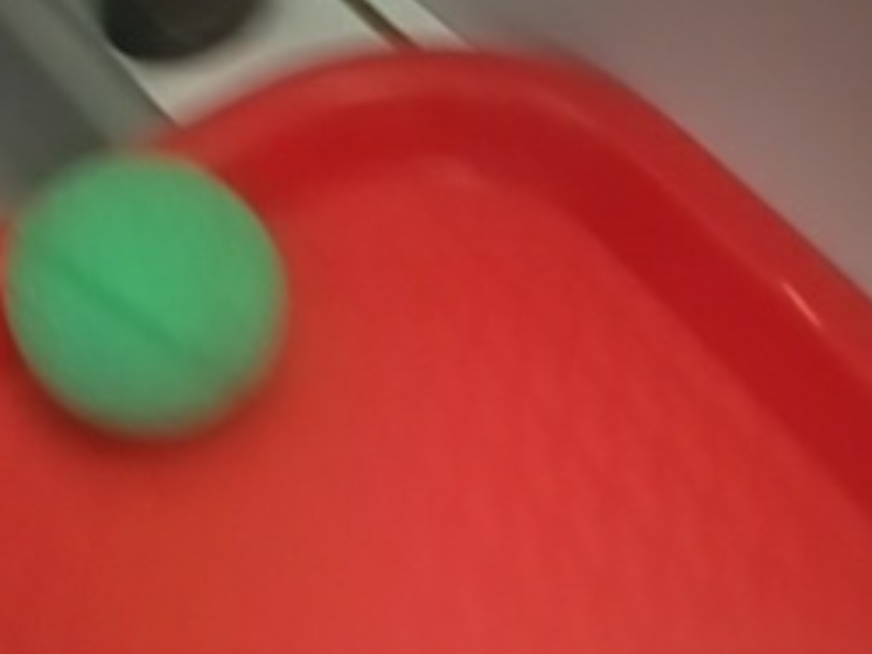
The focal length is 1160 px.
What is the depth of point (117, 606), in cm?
16.8
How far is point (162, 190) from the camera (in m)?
0.164
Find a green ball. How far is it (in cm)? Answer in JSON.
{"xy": [141, 299], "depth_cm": 15.6}
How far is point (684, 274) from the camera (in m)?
0.194
